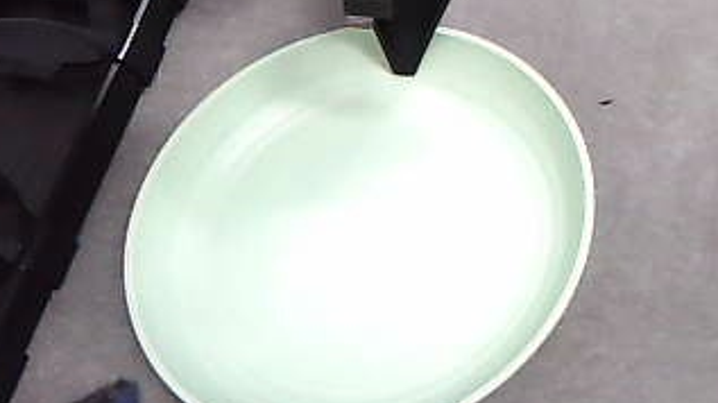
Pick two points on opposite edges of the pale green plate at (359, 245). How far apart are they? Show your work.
True span ≈ 19.9 cm
Opposite edges: (127, 238), (590, 238)
Span in pixels = 590 - 127 = 463 px
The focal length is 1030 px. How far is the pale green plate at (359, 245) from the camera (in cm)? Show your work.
Depth = focal length · true span / span in pixels = 1030 · 19.9 / 463 = 44.3 cm
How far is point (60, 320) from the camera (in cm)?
45.9
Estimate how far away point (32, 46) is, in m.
0.52
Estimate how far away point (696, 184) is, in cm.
43.6
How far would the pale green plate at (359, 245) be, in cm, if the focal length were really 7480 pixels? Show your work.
Depth = focal length · true span / span in pixels = 7480 · 19.9 / 463 = 321.5 cm
